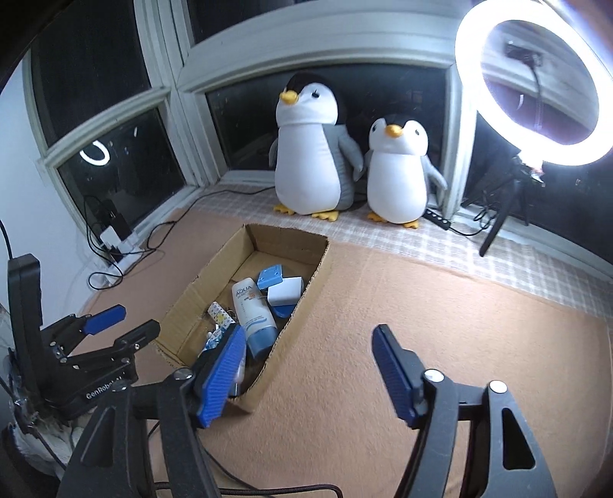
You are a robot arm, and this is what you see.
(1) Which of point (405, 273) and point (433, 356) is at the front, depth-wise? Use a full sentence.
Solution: Of the two, point (405, 273) and point (433, 356), the one nearest the camera is point (433, 356).
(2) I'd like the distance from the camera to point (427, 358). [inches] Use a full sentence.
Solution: The camera is separated from point (427, 358) by 10.2 inches.
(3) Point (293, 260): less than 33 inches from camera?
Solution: Yes
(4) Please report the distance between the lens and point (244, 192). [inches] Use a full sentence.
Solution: Along the camera's viewing axis, point (244, 192) is 24.7 inches out.
